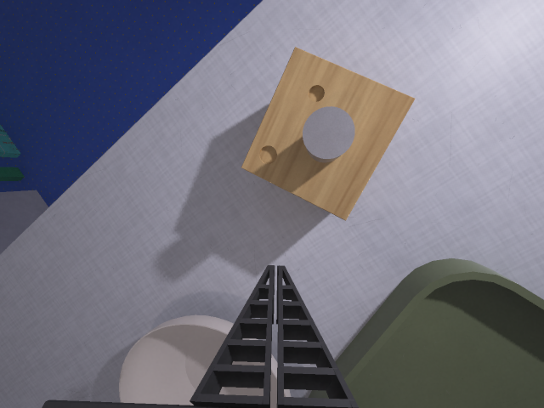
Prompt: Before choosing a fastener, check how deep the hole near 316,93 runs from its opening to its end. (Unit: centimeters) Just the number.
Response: 0.4

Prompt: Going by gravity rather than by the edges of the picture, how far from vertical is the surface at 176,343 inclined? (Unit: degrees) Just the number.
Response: 65

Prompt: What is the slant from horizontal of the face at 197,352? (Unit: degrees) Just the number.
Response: 0

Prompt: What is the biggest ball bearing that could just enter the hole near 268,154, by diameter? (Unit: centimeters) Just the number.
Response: 1.4

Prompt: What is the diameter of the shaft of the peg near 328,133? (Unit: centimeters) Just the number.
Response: 2.9

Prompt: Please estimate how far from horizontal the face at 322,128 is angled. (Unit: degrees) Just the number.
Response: 0

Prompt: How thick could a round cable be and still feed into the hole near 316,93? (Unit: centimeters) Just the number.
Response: 1.2

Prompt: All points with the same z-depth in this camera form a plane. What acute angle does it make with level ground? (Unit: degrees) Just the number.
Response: 13

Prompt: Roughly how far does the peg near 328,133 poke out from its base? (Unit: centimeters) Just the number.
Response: 4.6

